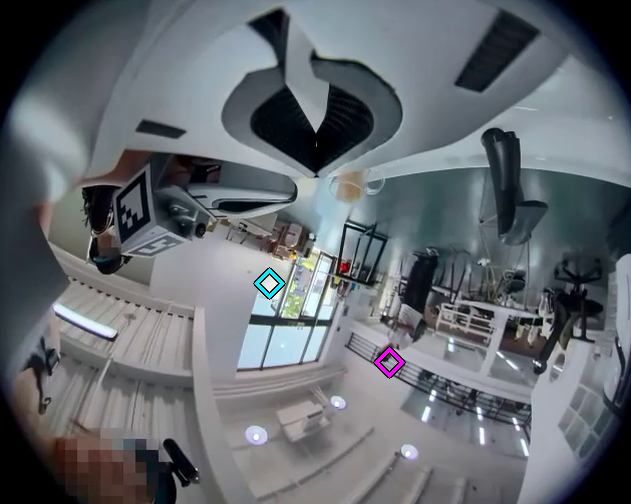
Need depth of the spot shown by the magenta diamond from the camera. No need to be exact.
~4.6 m.
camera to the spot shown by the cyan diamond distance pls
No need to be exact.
~4.2 m.
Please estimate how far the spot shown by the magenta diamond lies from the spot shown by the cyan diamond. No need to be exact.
~5.3 m.
